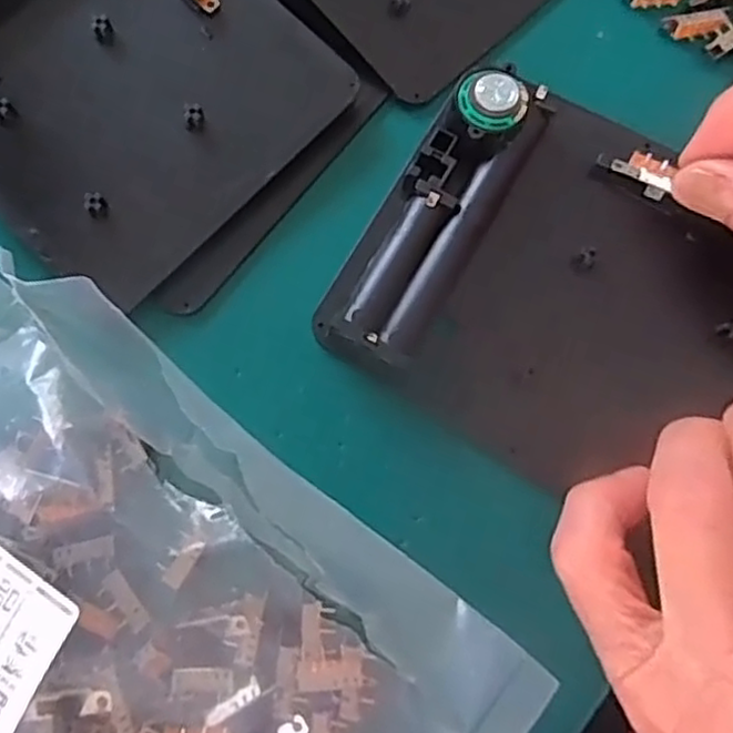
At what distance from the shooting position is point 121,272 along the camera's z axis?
0.21m

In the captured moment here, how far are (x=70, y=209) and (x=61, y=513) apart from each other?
0.09 metres

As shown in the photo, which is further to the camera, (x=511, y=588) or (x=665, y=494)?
(x=511, y=588)

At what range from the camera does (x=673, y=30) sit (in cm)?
24.7

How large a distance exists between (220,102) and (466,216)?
0.277 feet

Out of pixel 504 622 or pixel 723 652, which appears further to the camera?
pixel 504 622

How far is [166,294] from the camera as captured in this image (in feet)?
0.70

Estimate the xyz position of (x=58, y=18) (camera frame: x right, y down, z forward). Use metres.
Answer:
(-0.099, -0.111, 0.208)

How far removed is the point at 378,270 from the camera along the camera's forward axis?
0.21m

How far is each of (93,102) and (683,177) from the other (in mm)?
176

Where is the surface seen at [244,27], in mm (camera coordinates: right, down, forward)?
(-40, -110, 219)

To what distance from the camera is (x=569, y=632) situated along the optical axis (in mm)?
202

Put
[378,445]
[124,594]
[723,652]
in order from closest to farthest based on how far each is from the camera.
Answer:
[723,652] < [124,594] < [378,445]

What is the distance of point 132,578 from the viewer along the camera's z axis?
0.653ft

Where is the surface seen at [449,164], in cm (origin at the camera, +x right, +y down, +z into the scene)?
(2.4, -6.2, 21.9)

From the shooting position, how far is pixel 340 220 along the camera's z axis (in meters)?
0.23

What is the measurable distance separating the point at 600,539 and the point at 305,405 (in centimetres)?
8.1

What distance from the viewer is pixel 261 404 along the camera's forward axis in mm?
214

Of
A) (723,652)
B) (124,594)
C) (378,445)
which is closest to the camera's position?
(723,652)

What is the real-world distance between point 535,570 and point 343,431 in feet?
0.19

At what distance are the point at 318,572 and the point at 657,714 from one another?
0.08 meters

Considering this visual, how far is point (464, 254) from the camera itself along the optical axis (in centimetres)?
21.6

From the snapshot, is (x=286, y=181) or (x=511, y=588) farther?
(x=286, y=181)
